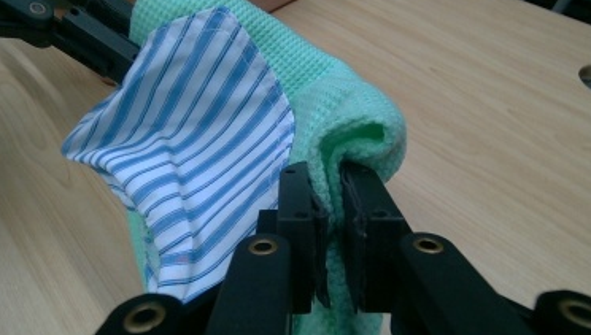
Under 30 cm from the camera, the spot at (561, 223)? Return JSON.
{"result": true}

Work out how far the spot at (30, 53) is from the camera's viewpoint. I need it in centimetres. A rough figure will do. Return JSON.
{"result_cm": 33}

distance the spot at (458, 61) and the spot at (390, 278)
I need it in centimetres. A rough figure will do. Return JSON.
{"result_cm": 31}

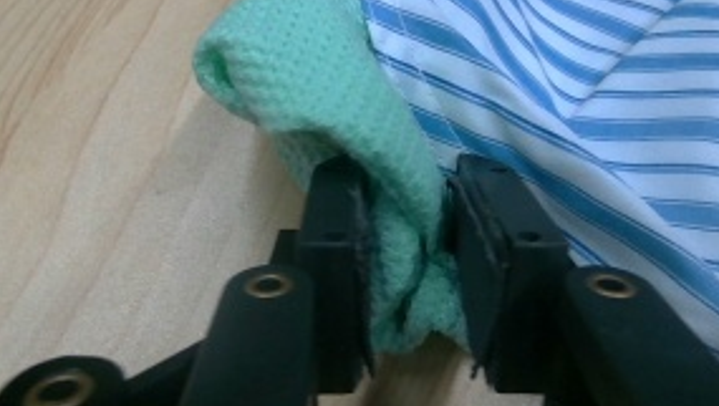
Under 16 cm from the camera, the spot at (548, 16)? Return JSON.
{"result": true}

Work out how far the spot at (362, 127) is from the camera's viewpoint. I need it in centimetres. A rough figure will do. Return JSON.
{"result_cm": 9}

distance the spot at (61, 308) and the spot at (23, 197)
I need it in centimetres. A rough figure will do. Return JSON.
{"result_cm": 3}

